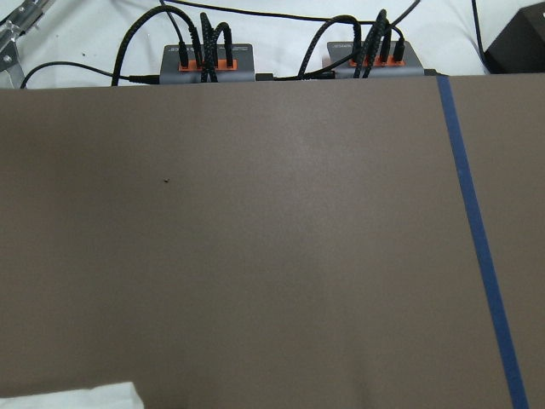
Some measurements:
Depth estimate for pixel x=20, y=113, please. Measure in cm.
Its depth is about 29 centimetres.
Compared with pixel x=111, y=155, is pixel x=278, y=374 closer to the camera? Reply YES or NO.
YES
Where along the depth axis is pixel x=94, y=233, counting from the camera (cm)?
Close to 26 centimetres.
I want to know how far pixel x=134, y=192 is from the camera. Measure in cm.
Depth: 27 centimetres.
